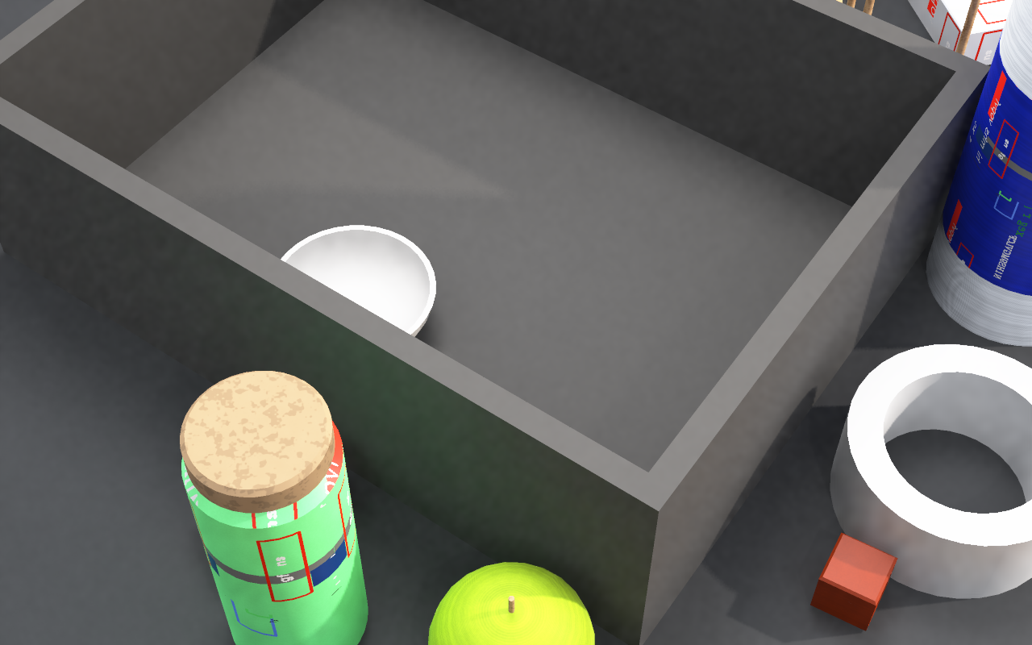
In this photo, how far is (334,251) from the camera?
793 mm

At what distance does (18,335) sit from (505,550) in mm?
283

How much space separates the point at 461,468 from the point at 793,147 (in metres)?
0.290

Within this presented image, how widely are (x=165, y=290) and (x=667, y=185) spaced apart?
283mm

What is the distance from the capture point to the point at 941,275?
0.789 meters

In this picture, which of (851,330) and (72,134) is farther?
(72,134)

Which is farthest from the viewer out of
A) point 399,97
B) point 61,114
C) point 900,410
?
point 399,97

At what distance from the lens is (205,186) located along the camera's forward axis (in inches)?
33.27

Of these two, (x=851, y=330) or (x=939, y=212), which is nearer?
(x=851, y=330)

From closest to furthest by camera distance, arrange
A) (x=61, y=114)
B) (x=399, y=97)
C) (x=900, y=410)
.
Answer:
(x=900, y=410) < (x=61, y=114) < (x=399, y=97)

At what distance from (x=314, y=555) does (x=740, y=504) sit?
0.223 m

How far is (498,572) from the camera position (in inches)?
25.05

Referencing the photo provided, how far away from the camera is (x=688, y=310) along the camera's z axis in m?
0.793

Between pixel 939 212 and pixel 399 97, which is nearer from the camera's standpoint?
pixel 939 212

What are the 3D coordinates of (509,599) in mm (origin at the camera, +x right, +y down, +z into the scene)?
(-2, 110, 612)

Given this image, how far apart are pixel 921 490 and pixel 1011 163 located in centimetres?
15.9

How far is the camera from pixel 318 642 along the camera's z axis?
2.114 ft

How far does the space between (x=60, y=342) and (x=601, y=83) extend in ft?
1.104

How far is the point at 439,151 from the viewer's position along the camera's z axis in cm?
86.2

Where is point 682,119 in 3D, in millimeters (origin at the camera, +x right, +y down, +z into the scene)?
(94, -115, 872)

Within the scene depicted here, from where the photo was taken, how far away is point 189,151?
0.861 metres

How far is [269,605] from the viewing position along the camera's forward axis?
61.2 cm

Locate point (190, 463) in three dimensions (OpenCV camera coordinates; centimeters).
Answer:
(-11.8, 5.1, 55.8)
